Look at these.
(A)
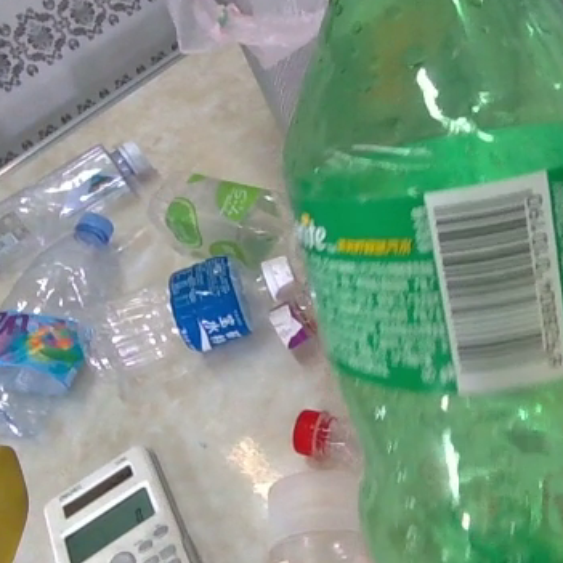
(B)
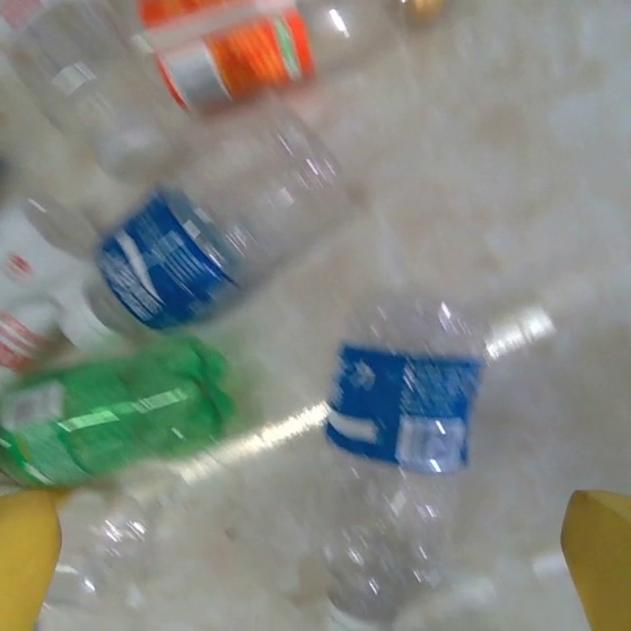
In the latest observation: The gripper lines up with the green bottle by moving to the left.
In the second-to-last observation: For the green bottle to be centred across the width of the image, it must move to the left.
